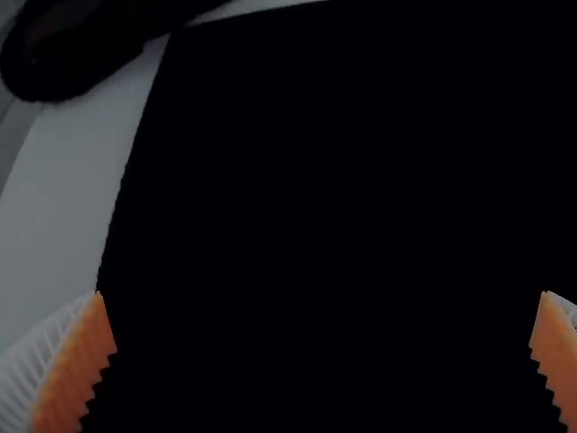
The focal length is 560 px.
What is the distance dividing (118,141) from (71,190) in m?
0.084

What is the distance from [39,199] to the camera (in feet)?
1.922

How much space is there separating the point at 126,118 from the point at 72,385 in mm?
592

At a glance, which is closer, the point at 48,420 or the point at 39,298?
the point at 48,420

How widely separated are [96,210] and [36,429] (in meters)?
0.491

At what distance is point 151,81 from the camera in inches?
27.75

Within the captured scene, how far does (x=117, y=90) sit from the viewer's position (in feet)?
2.322

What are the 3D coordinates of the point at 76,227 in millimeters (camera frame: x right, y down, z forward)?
(-223, 11, 539)

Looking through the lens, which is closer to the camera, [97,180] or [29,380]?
[29,380]

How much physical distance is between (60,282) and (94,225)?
0.073m

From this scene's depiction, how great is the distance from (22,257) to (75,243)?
7.2 centimetres

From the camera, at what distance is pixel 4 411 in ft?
0.276

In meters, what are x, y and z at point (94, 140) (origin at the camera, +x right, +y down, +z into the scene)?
(-0.241, -0.092, 0.639)

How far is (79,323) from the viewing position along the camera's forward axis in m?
0.113

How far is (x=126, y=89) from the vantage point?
705 mm

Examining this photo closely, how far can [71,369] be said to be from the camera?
0.341 ft

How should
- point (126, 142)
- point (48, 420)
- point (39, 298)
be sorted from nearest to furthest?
1. point (48, 420)
2. point (39, 298)
3. point (126, 142)

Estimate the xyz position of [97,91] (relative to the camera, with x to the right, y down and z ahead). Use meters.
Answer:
(-0.273, -0.175, 0.722)

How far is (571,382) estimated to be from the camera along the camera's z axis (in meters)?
0.098

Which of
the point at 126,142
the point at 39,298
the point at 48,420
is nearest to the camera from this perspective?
the point at 48,420

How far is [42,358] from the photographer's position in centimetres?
9.9

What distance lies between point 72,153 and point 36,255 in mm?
159
